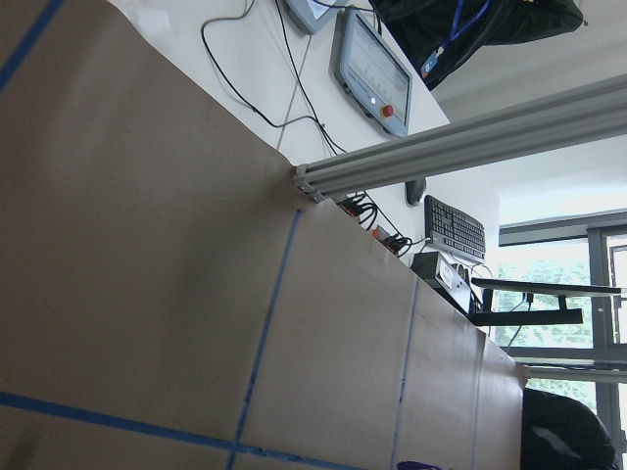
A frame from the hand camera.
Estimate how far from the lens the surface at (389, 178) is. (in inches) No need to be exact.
25 inches.
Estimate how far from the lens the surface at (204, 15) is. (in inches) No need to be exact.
29 inches.
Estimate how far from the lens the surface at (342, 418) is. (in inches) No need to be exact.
29 inches.
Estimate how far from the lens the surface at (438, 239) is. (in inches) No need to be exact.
51 inches.
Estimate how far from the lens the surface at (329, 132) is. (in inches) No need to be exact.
38 inches.
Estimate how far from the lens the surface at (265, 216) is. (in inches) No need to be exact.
25 inches.
